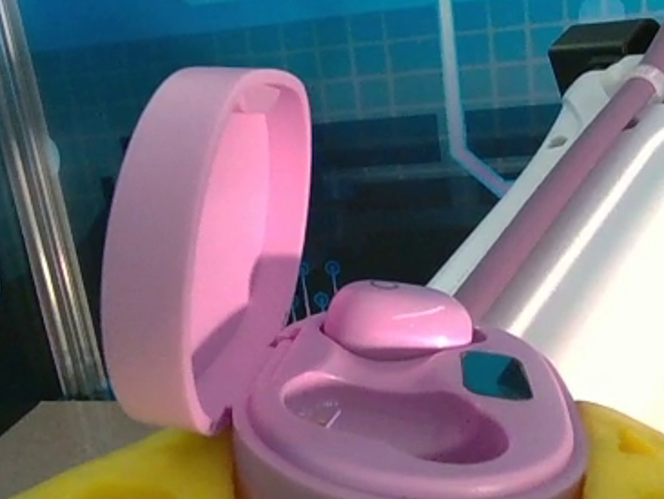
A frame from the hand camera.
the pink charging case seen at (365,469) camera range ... 0.064 metres
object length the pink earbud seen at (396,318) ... 0.019 metres
